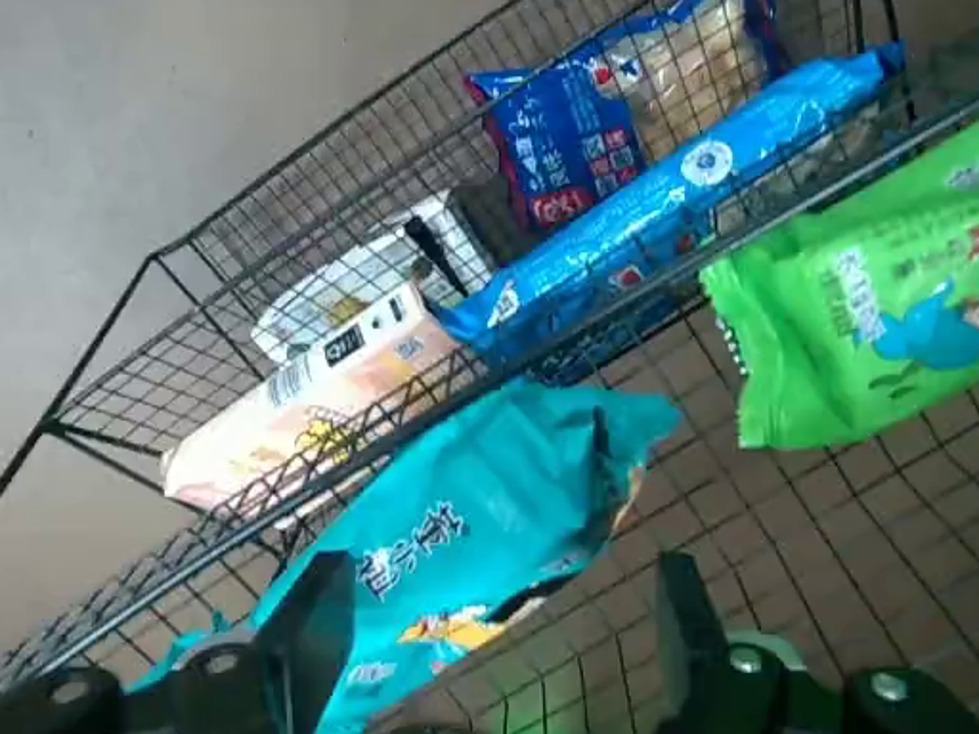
lateral gap from the gripper to the teal chips at (x=478, y=513) - Left 0.6 cm.
Up or down in image to aim the gripper at the teal chips at (x=478, y=513) - Up.
